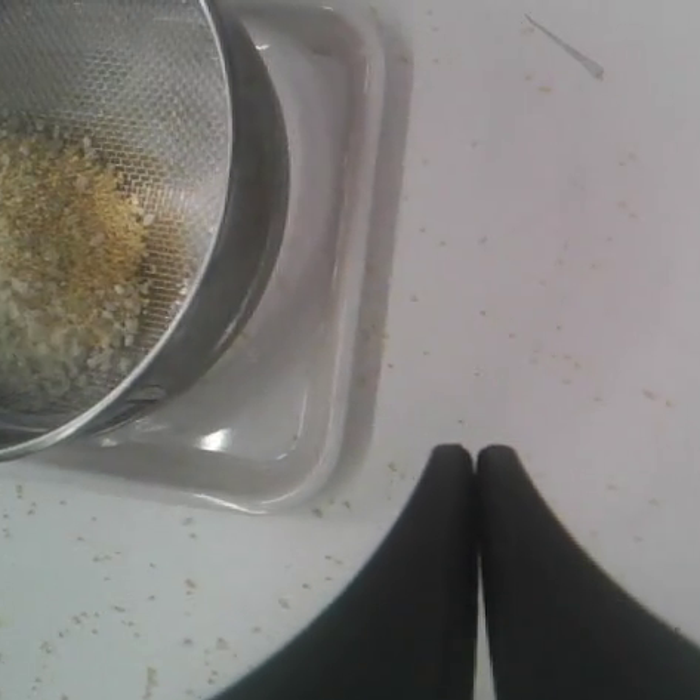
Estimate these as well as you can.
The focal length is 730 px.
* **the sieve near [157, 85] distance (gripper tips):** 239 mm
